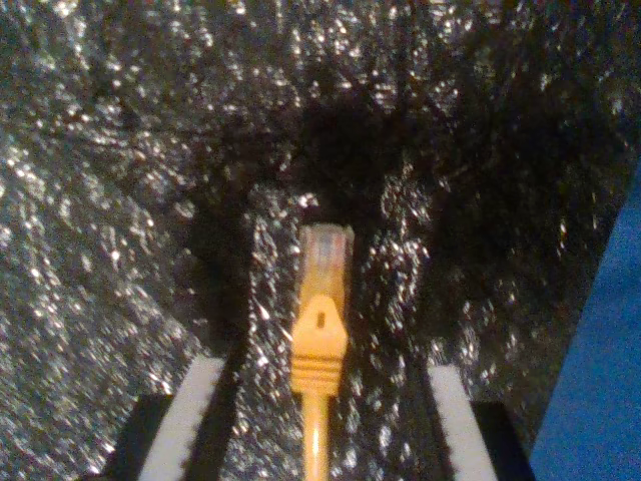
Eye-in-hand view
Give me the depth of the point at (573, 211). Roughly 146 mm.
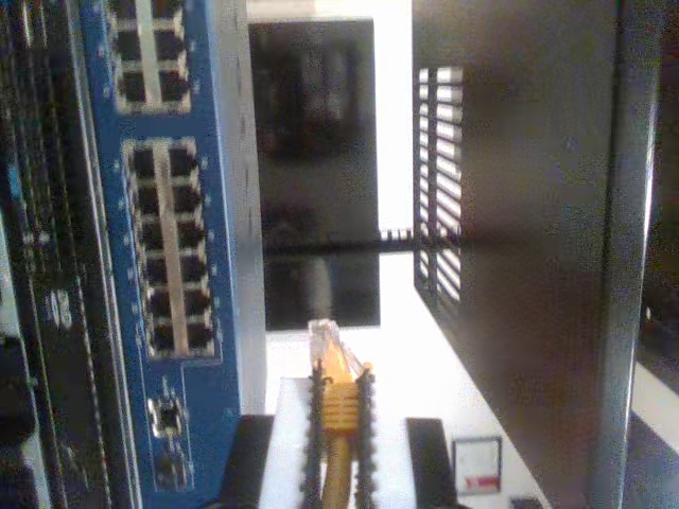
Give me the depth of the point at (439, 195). Roughly 547 mm.
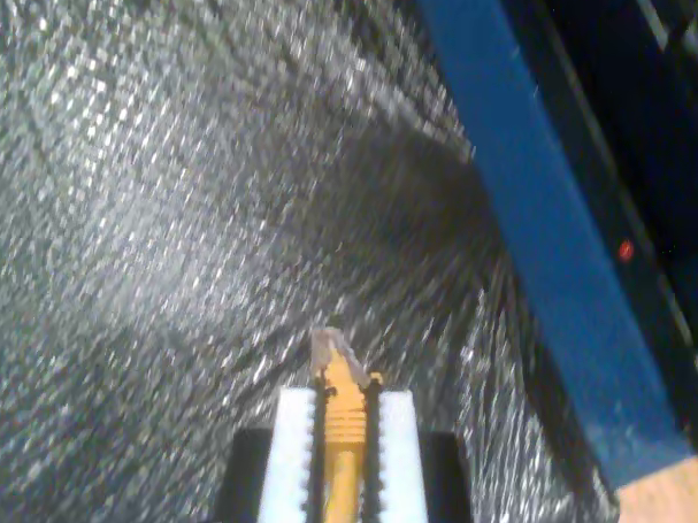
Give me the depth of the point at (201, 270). Roughly 391 mm.
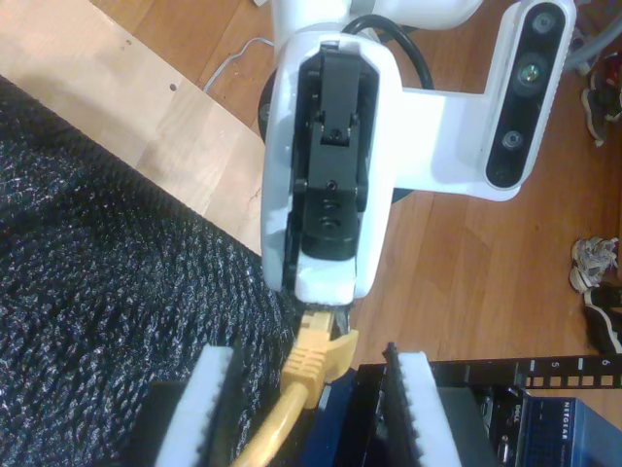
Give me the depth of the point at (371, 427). Roughly 644 mm.
